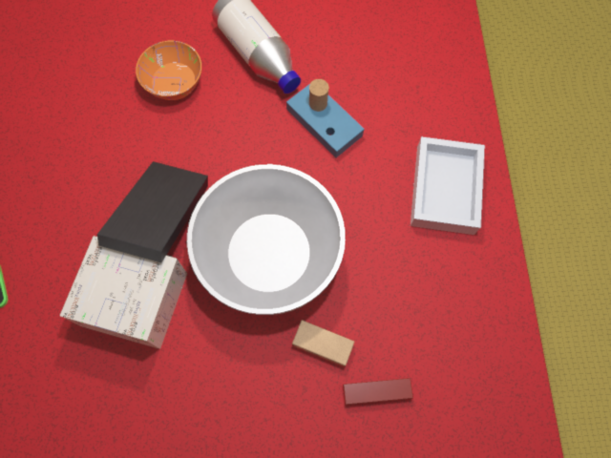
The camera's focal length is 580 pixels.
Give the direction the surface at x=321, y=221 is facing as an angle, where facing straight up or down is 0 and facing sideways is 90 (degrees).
About 55°.
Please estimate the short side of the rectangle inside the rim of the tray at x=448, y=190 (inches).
About 2.7 inches.
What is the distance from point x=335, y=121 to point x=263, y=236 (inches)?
About 7.3 inches.
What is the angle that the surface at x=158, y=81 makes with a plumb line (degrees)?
About 90°.
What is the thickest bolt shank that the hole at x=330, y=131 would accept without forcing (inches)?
About 0.5 inches.
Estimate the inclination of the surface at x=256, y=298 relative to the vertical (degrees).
About 44°.
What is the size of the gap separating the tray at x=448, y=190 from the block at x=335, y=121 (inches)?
About 3.0 inches.
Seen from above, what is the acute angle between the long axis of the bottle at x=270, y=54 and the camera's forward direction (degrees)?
About 37°.
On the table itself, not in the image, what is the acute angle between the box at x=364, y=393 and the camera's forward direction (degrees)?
About 83°.
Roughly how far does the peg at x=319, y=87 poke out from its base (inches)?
About 1.5 inches.
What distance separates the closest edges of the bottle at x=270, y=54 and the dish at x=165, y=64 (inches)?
About 2.0 inches.
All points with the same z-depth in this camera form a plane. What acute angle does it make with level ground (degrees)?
About 20°.
